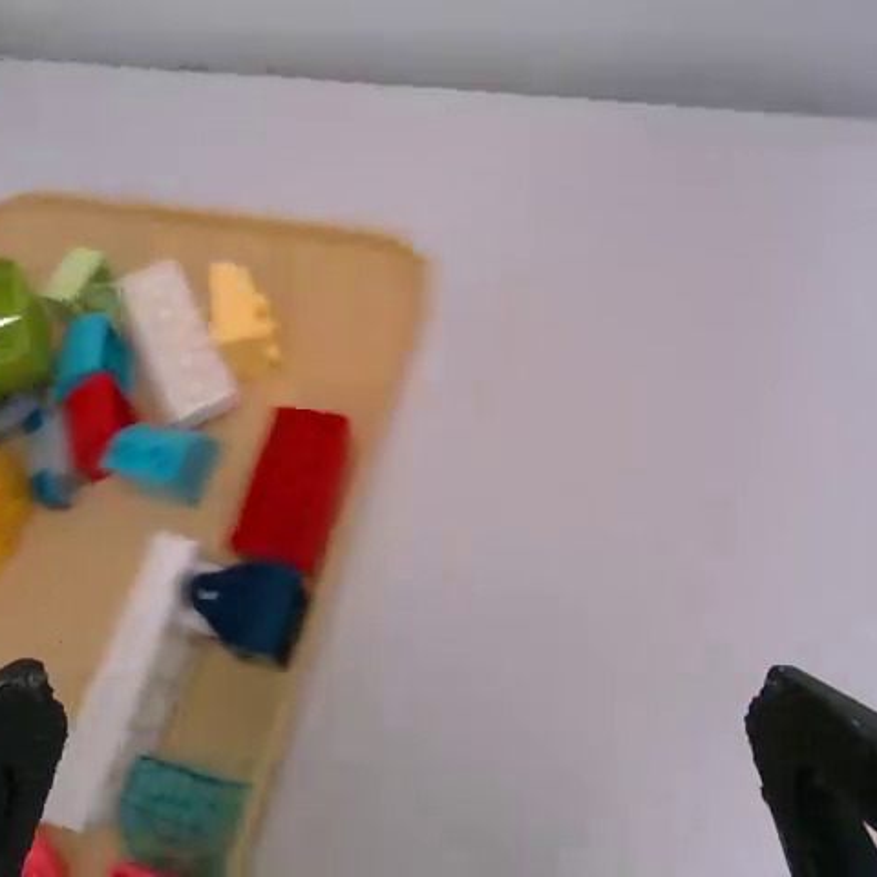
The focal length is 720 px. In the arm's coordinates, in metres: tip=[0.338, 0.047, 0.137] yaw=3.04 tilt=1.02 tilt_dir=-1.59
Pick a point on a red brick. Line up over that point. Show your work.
Red brick: at (293, 486)
Going straight down, the gripper lands at: (470, 812)
Gap right in the picture ~ -0.062 m
Gap up in the picture ~ 0.112 m
Picture right, in the arm's axes = (cos(yaw), sin(yaw)) = (cos(3.04), sin(3.04)) = (-0.995, 0.101)
Picture up, in the arm's axes = (-sin(yaw), cos(yaw)) = (-0.101, -0.995)
Move = gap right * picture right + gap up * picture up = -0.062 * (-0.995, 0.101) + 0.112 * (-0.101, -0.995) = (0.050, -0.118) m
Target = tip + move = (0.338, 0.047) + (0.050, -0.118) = (0.388, -0.071) m
Distance to move = sqrt(0.050**2 + (-0.118)**2) = 0.128 m
Lined up before the move (within 0.02 m)? 0.128 >= 0.02, so no
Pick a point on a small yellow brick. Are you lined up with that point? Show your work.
Small yellow brick: at (243, 316)
Going straight down, the gripper lands at: (470, 812)
Gap right in the picture ~ -0.087 m
Gap up in the picture ~ 0.192 m
Picture right, in the arm's axes = (cos(yaw), sin(yaw)) = (cos(3.04), sin(3.04)) = (-0.995, 0.101)
Picture up, in the arm's axes = (-sin(yaw), cos(yaw)) = (-0.101, -0.995)
Move = gap right * picture right + gap up * picture up = -0.087 * (-0.995, 0.101) + 0.192 * (-0.101, -0.995) = (0.067, -0.200) m
Target = tip + move = (0.338, 0.047) + (0.067, -0.200) = (0.405, -0.153) m
Distance to move = sqrt(0.067**2 + (-0.200)**2) = 0.211 m
Lined up (within 0.02 m)? 0.211 >= 0.02, so no
